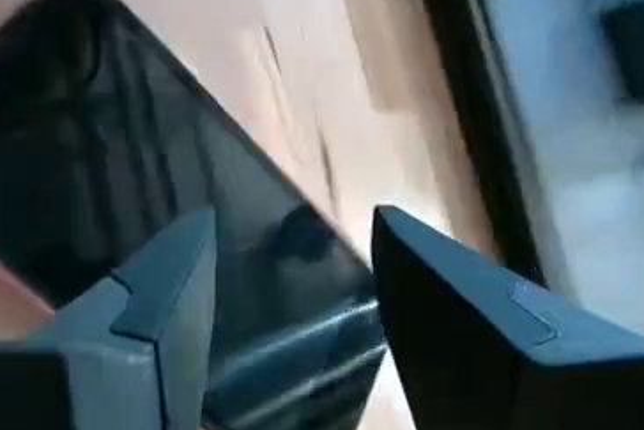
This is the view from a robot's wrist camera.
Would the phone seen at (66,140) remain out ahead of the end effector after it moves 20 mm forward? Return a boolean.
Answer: True
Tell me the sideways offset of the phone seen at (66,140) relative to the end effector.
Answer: Around 0.06 m left.
